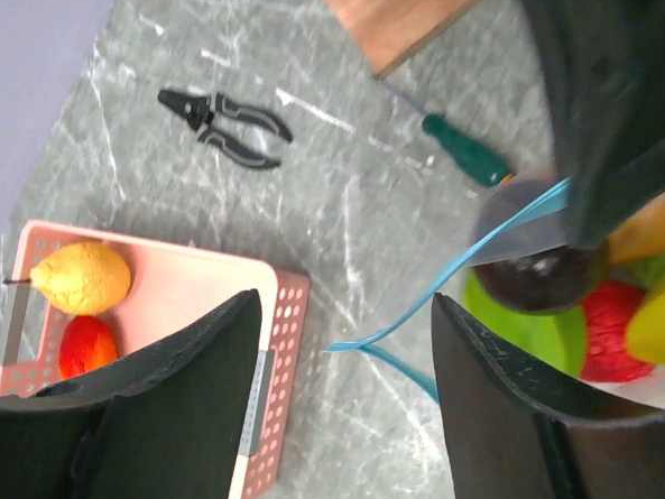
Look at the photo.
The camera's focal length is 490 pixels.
Input: Which one is farther, camera-wise: point column 321, row 422 or point column 200, row 197?
Output: That would be point column 200, row 197.
Input: Estimate depth: point column 233, row 17. Roughly is fine.
Output: Approximately 20 inches.
Input: Determine the distance from point column 470, row 9 to point column 321, row 422. Roughly is fine.
Output: It's about 15 inches.
